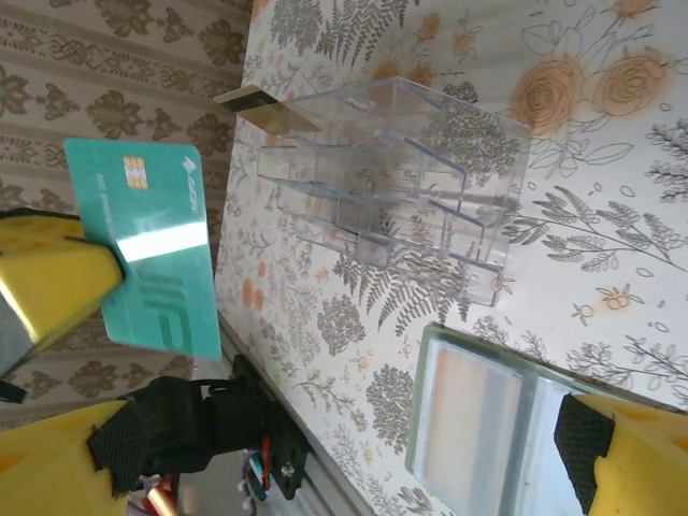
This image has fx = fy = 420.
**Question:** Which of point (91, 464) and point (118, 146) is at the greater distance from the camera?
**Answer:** point (118, 146)

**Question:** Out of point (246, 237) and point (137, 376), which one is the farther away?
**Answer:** point (137, 376)

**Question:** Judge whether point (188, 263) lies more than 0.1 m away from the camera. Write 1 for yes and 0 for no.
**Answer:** 1

